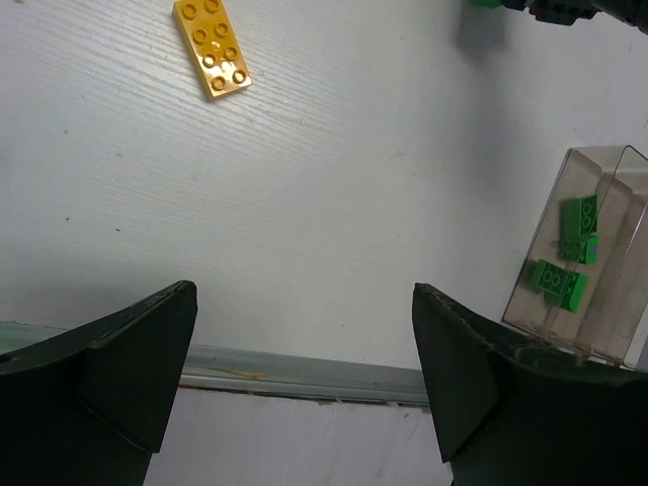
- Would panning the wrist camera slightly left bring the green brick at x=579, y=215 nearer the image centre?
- no
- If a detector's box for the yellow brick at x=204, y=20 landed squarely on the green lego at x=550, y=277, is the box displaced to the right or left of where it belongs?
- right
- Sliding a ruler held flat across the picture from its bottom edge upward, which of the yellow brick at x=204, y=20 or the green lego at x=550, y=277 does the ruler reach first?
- the green lego
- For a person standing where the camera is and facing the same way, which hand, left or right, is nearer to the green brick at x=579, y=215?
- right
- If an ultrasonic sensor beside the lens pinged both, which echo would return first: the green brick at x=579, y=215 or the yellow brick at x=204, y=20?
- the yellow brick
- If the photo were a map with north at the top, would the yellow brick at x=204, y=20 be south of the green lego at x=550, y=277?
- no
